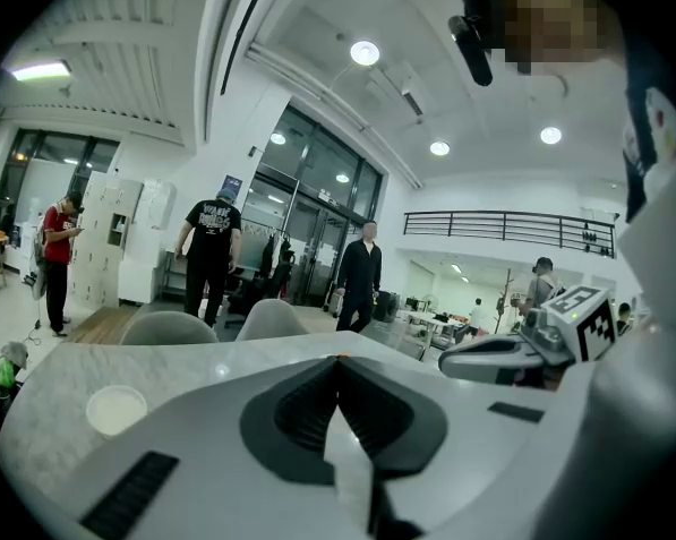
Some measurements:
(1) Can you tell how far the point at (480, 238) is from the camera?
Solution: 11.4 feet.
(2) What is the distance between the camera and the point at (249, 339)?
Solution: 2.4 feet.
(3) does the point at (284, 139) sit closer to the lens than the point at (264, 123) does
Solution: Nope.
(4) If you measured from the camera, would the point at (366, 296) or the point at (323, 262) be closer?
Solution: The point at (366, 296).
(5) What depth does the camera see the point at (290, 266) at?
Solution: 6.5 feet.
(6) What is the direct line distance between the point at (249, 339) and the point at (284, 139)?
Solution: 13.0 feet.
